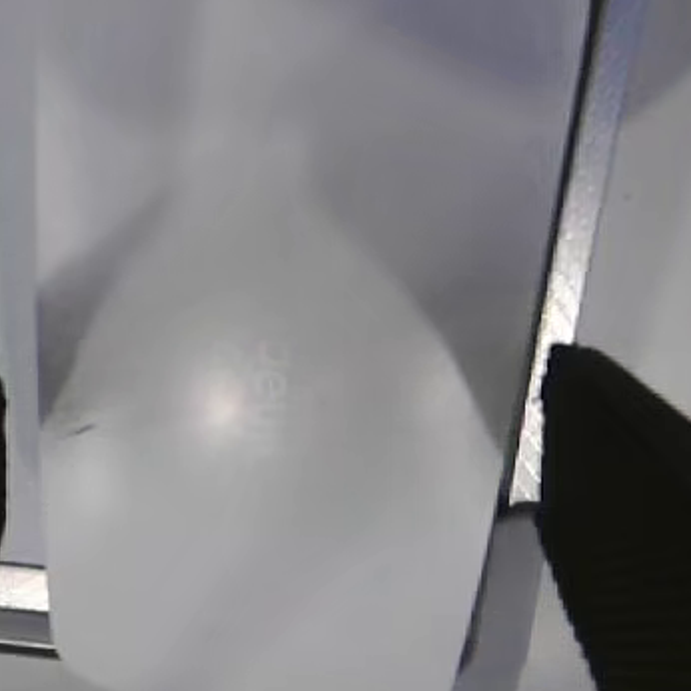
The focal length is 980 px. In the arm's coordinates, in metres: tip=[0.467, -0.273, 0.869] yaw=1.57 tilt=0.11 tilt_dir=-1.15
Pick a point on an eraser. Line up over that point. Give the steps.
Eraser: at (302, 262)
Where the gripper would land: (271, 376)
Offset right in the picture ~ 0.004 m
Offset up in the picture ~ 0.016 m
Picture right, in the arm's axes = (cos(yaw), sin(yaw)) = (cos(1.57), sin(1.57)) = (0.001, 1.000)
Picture up, in the arm's axes = (-sin(yaw), cos(yaw)) = (-1.000, 0.001)
Move = offset right * picture right + offset up * picture up = 0.004 * (0.001, 1.000) + 0.016 * (-1.000, 0.001) = (-0.016, 0.004) m
Target = tip + move = (0.467, -0.273) + (-0.016, 0.004) = (0.451, -0.269) m
Length of the move = sqrt((-0.016)**2 + 0.004**2) = 0.016 m
Lined up before moving (within 0.02 m)? 0.016 < 0.02, so yes
